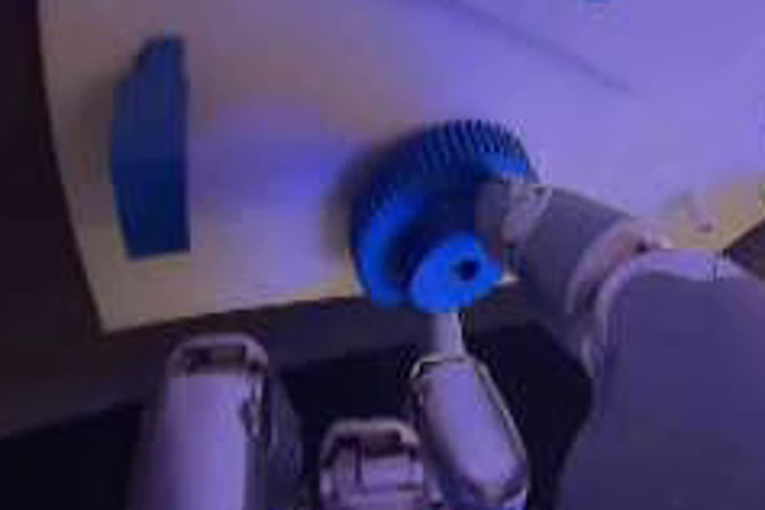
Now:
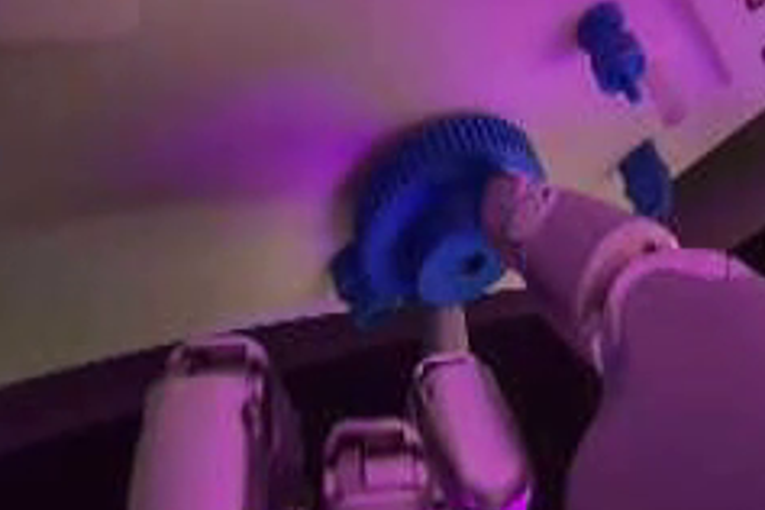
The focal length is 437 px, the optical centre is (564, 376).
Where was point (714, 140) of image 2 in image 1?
out of view
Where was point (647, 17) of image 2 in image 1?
out of view
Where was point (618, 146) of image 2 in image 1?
out of view
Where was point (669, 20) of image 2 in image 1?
out of view
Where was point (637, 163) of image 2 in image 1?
out of view
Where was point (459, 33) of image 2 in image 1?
[737, 118]
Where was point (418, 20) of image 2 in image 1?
[726, 112]
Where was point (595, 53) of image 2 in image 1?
out of view
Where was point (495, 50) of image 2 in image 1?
[746, 126]
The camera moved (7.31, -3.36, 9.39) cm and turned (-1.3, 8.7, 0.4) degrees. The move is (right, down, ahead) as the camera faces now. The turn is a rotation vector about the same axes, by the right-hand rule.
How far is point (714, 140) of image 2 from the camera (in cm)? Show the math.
In image 1: out of view, so can't triangulate
Estimated depth ≈ 21.1 cm
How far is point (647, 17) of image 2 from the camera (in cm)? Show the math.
In image 1: out of view, so can't triangulate
Estimated depth ≈ 10.7 cm
